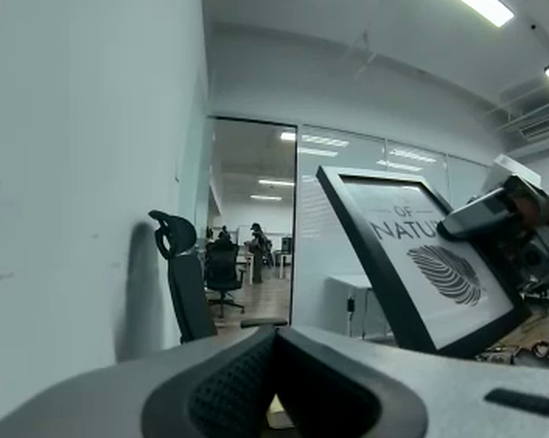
The picture puts the spot at pixel [305, 98] at a depth of 8 feet.
From the spot at pixel [302, 174] to the spot at pixel [285, 67] it is 4 feet.
From where the picture was taken, the spot at pixel [293, 41] is about 8 feet away.
Of the spot at pixel [137, 250] and the spot at pixel [285, 67], the camera is closer to the spot at pixel [137, 250].
From the look of it, the spot at pixel [302, 174] is 8 feet from the camera.
Measured from the camera, the spot at pixel [184, 176] is 5 feet away.
The range from the camera to the spot at pixel [277, 163] is 10 feet.
